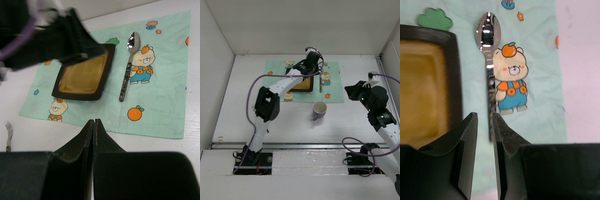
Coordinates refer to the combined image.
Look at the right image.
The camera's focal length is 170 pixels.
How far forward until the jaws are level with the placemat @ column 538, row 34? Answer in a sentence.

The approach-axis offset between the TCP and the placemat @ column 538, row 34 is 20.9 cm.

Is the placemat @ column 538, row 34 leftward or rightward of the gripper? Answer in a sentence.

Compared with the jaws, the placemat @ column 538, row 34 is off to the right.

Determine how far the end effector tips are from the spoon @ column 489, row 34. Answer in a sentence.

From the end effector fingertips to the spoon @ column 489, row 34 it is 16.7 cm.

